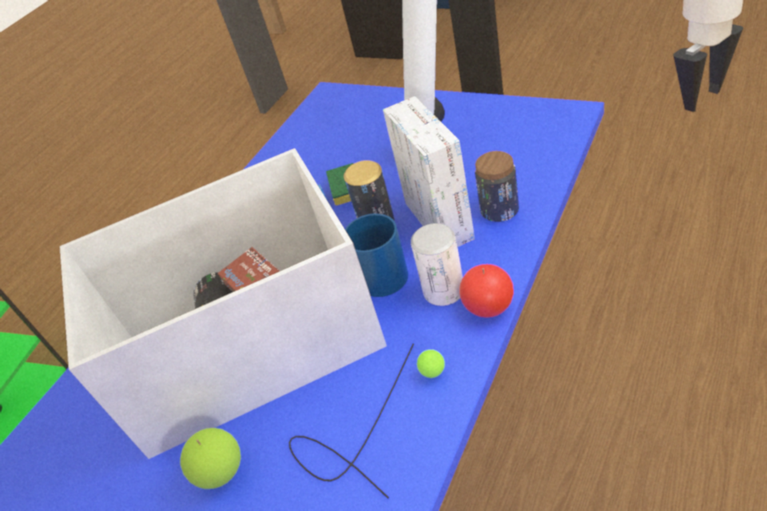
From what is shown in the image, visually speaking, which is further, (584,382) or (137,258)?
(584,382)

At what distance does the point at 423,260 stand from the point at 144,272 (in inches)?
17.76

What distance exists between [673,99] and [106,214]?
250.3cm

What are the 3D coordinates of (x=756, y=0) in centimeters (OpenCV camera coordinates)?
(176.0, -120.5, 321.0)

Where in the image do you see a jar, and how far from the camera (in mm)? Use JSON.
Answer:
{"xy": [497, 186], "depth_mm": 1113}

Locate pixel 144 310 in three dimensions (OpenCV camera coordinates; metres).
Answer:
(-0.399, 0.091, 1.134)

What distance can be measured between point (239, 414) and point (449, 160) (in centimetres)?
49.1

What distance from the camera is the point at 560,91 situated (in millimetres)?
3013

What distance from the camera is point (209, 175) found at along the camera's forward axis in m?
3.12

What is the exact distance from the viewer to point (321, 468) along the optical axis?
2.985 ft

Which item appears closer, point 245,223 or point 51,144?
point 245,223

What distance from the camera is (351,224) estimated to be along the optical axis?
3.581ft

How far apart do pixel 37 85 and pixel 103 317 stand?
3.81 metres

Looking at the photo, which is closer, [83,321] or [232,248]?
[83,321]

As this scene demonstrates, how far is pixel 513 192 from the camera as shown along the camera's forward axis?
3.727ft

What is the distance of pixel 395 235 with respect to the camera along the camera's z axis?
3.449ft

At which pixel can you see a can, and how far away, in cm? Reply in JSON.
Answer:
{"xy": [367, 189], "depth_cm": 114.3}

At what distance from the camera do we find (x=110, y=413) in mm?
896

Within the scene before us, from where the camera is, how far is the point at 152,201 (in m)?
3.06
